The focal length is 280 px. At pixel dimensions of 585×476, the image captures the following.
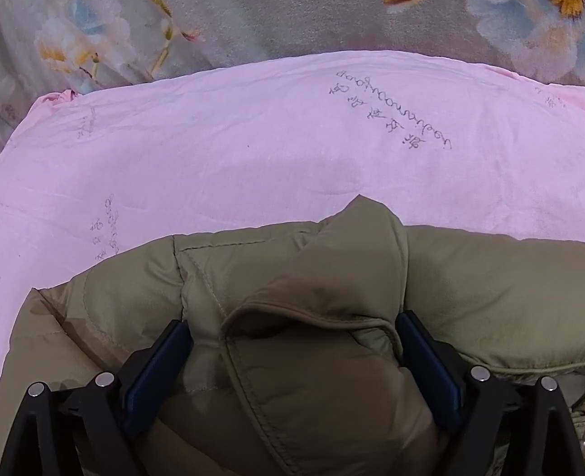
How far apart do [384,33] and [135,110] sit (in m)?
0.286

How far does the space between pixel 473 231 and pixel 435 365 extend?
7.2 cm

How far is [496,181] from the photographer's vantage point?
121 millimetres

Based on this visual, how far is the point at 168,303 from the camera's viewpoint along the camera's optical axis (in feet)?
0.352

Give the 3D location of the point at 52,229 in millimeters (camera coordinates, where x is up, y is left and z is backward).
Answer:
(9, 223, -187)

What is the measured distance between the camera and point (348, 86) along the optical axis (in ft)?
0.598

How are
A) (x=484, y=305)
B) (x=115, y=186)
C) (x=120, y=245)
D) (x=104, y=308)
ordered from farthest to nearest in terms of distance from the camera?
(x=115, y=186) → (x=120, y=245) → (x=104, y=308) → (x=484, y=305)

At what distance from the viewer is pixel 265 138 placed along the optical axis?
6.96 inches

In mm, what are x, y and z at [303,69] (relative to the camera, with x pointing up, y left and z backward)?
(152, -10, -219)

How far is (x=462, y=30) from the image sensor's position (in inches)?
7.42

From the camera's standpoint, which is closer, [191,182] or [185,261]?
[185,261]

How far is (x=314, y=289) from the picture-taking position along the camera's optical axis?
8.1 cm

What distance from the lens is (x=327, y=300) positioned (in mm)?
80

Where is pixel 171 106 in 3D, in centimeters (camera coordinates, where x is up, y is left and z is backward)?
(13.6, 12.4, -24.5)

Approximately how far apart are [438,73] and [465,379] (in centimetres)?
22.8

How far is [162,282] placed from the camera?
0.111m

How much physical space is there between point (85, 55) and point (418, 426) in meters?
0.549

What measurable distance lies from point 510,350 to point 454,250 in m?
0.048

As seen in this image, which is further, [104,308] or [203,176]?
[203,176]

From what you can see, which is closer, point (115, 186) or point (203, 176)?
point (203, 176)

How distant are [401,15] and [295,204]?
9.51 inches

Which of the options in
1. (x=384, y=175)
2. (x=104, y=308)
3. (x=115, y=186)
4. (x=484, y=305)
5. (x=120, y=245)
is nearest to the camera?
(x=484, y=305)

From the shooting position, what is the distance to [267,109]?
0.193 metres
